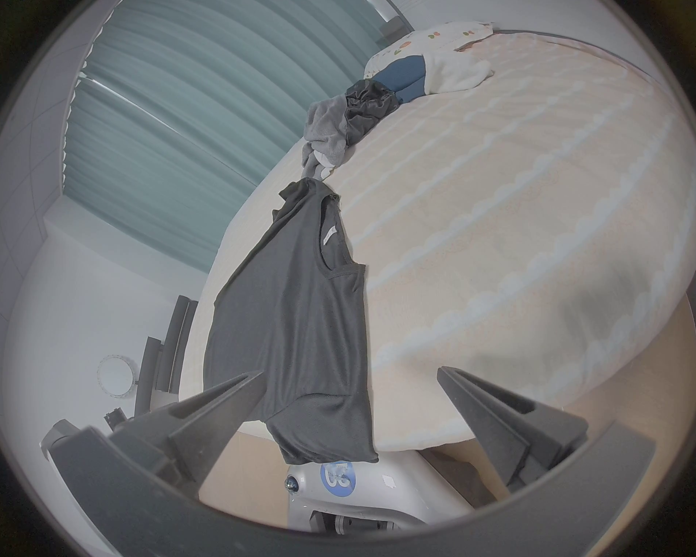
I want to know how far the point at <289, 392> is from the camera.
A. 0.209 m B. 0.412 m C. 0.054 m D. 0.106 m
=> A.
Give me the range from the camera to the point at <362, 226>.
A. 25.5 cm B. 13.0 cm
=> A.
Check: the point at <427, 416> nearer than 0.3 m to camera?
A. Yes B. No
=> A.
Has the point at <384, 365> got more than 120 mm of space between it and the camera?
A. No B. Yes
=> B.
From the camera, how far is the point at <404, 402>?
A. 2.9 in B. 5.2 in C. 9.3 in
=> B.
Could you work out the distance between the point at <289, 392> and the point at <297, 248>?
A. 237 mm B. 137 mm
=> A.
